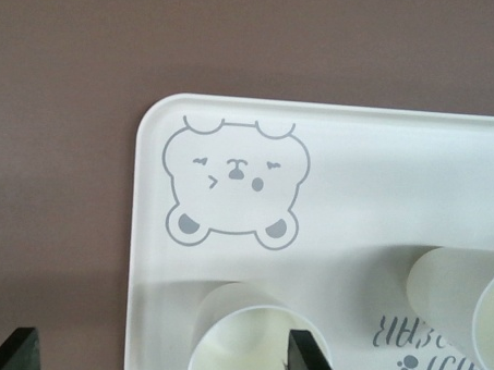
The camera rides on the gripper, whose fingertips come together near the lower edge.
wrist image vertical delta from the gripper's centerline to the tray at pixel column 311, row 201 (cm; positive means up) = 4.4
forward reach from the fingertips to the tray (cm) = 14.1
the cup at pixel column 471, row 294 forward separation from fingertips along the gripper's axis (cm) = 6.9
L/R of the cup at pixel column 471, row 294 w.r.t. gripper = right
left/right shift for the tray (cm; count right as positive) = 9.6
